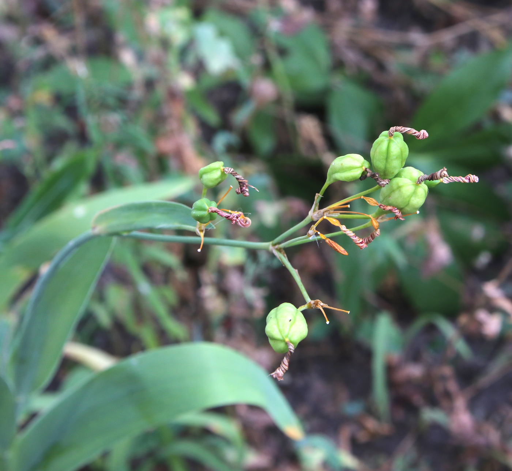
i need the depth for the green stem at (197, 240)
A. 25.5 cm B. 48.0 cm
A
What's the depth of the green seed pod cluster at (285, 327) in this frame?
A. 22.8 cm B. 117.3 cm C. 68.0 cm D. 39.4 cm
A
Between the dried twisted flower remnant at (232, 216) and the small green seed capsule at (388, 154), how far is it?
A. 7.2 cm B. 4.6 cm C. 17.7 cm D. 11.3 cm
A
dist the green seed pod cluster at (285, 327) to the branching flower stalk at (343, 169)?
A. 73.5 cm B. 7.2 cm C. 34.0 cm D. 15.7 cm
B
